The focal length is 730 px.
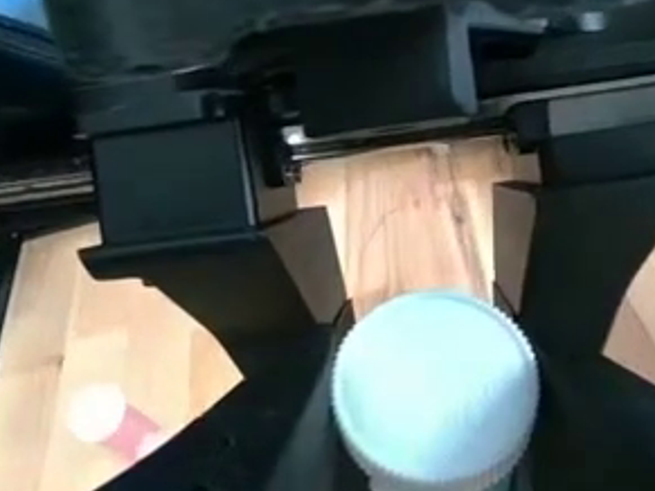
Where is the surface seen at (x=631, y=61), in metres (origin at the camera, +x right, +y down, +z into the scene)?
(0.046, -0.028, 0.107)

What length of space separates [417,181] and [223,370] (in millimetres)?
160

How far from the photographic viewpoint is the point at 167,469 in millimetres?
64

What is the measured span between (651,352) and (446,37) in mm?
298

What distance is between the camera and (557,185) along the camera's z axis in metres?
0.108

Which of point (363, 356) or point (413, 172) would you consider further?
point (413, 172)

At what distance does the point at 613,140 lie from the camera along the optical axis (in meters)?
0.107

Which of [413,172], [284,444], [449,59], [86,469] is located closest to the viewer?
[284,444]

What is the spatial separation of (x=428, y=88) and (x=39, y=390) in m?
0.418

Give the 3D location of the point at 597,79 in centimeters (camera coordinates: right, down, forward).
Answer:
(4.1, -2.5, 10.7)

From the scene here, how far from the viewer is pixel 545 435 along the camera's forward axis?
90 millimetres

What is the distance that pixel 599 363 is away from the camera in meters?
0.088

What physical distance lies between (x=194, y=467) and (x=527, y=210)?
6.8 cm

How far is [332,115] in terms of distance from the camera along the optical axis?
9.4 cm

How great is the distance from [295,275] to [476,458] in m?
0.041

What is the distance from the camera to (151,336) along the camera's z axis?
44.4 centimetres

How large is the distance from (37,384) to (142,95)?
395 mm

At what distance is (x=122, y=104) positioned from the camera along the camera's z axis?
0.335ft

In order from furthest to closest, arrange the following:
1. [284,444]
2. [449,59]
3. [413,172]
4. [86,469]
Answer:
[413,172] > [86,469] > [449,59] > [284,444]

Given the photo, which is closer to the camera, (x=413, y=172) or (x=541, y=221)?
(x=541, y=221)

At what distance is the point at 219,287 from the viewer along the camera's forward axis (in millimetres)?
111

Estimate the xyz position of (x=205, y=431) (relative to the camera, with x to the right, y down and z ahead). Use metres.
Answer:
(-0.012, 0.018, 0.072)

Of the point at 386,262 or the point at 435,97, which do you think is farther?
the point at 386,262
